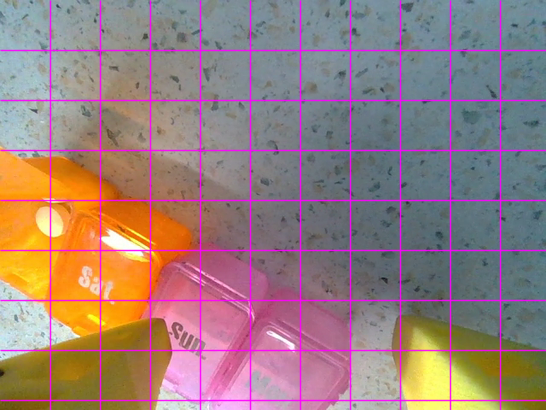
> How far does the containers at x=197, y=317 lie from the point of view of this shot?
I'd say 91 mm.
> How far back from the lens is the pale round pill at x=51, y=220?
Looks like 104 mm.
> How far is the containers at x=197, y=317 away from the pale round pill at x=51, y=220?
Around 57 mm, point to point.
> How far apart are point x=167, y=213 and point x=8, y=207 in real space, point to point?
roughly 45 mm
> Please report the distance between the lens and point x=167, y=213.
Approximately 110 mm.
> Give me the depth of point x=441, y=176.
That's 91 mm.
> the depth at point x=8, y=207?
Maybe 98 mm.
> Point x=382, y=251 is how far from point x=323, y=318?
Straight line: 27 mm.
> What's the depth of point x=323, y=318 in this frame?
Close to 100 mm.
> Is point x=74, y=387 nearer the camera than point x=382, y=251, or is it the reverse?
It looks like point x=74, y=387 is nearer.
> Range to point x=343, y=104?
Roughly 92 mm.
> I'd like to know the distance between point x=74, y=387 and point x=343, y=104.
Roughly 87 mm in a straight line.
